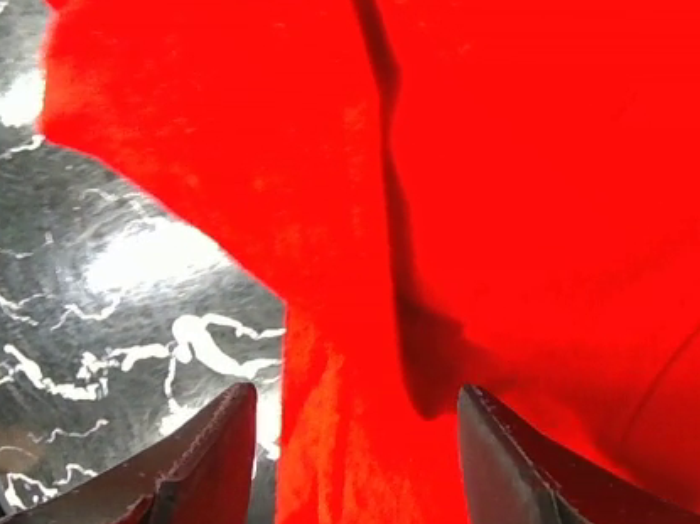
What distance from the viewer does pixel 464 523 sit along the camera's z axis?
0.18 m

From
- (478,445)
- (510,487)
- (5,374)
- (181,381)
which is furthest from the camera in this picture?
(5,374)

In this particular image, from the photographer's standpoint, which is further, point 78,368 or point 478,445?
point 78,368

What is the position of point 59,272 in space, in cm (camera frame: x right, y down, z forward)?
(-10.1, 0.4, 23.2)

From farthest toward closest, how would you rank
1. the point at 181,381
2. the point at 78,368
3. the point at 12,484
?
the point at 12,484 > the point at 78,368 > the point at 181,381

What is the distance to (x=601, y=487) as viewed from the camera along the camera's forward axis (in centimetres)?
8.5

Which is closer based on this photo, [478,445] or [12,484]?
[478,445]

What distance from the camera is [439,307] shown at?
0.479 ft

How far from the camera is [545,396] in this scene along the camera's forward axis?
139mm

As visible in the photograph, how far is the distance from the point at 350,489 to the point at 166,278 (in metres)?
0.09

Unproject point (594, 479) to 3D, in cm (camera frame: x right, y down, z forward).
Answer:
(3.4, 3.0, 8.8)

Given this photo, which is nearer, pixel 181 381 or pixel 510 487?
pixel 510 487

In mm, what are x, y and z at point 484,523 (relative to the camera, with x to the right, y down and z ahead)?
(24, 47, 115)

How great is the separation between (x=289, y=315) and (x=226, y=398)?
4.7 centimetres

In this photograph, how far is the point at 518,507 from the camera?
0.09 meters

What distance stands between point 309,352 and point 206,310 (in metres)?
0.04

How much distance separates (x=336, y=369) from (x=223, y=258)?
0.152 ft

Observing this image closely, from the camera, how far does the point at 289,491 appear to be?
0.661ft

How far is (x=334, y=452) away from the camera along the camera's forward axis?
18.9 centimetres

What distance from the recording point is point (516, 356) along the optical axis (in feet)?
0.46

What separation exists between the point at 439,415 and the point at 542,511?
0.08 m

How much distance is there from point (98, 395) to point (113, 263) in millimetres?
62

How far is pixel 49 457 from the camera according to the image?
11.16 inches
